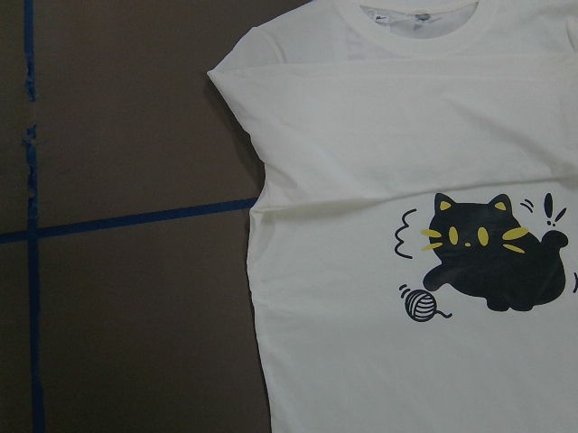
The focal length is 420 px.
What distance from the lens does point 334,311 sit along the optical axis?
1.329 feet

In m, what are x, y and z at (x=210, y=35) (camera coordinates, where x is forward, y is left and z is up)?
(0.474, 0.089, 0.207)

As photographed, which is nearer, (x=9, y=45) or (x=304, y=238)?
(x=304, y=238)

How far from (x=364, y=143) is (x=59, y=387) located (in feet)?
1.231

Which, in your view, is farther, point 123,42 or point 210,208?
point 123,42

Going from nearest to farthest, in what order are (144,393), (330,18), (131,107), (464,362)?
(144,393), (464,362), (131,107), (330,18)

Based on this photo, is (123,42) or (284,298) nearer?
(284,298)

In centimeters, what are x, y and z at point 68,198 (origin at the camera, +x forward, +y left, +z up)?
(41.6, 21.9, 2.1)

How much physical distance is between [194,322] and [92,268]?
0.364ft

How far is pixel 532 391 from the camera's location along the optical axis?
0.397m

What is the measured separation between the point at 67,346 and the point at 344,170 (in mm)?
314

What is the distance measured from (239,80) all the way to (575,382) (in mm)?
456

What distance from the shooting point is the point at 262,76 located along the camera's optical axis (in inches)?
18.28

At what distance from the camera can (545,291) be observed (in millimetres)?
424

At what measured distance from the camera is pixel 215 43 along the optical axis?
0.472m

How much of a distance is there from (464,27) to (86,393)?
56.3 cm

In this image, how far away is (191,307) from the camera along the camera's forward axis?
397mm

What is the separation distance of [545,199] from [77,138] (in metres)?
0.496

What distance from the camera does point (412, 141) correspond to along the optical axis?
0.454 meters

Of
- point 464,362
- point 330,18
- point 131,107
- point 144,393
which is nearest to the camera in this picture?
point 144,393

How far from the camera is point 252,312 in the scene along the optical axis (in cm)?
40.1

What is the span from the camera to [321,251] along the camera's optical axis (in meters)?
0.417

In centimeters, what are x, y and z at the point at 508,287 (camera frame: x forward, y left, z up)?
(42.3, -22.0, -6.9)
